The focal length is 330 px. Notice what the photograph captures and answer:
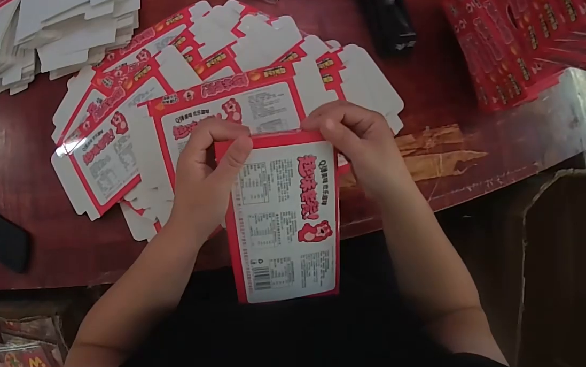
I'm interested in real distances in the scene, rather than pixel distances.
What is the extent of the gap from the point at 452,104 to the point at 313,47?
0.256 m

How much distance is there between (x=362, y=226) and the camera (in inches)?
18.55

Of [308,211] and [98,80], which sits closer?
[308,211]

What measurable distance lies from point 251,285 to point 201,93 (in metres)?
0.262

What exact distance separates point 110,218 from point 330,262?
12.82 inches

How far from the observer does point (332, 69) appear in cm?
45.8

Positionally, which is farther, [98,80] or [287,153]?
[98,80]

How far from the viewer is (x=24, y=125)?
1.431ft

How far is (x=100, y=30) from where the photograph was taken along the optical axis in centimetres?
41.8

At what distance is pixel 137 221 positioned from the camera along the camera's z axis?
437 millimetres

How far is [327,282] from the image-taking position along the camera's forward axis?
0.381m

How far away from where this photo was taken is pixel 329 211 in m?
0.349

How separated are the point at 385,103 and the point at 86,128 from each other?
463 mm

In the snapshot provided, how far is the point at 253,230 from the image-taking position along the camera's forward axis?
1.120 feet

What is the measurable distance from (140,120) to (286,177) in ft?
0.785

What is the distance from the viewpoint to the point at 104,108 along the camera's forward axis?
0.435 meters

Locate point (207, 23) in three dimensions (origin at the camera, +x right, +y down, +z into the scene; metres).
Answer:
(-0.128, -0.248, 0.453)

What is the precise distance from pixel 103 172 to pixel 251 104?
24.5 centimetres

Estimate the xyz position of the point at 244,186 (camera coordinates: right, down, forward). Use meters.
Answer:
(-0.048, 0.003, 0.326)

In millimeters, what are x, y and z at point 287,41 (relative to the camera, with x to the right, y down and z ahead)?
(-4, -210, 456)
